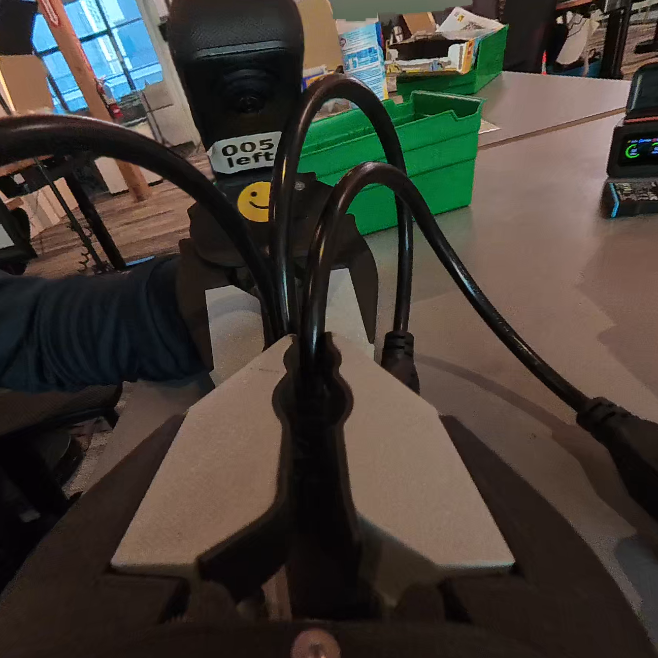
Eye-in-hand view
the grey table at [591, 309] depth value ... 28.9 centimetres
depth of the small devices at [644, 151] ... 43.8 centimetres
estimated depth of the green bin at [422, 161] ... 45.4 centimetres
point [105, 359] z distance from camera ... 33.4 centimetres
point [80, 448] vs point [291, 616] farther ... Point [80, 448]
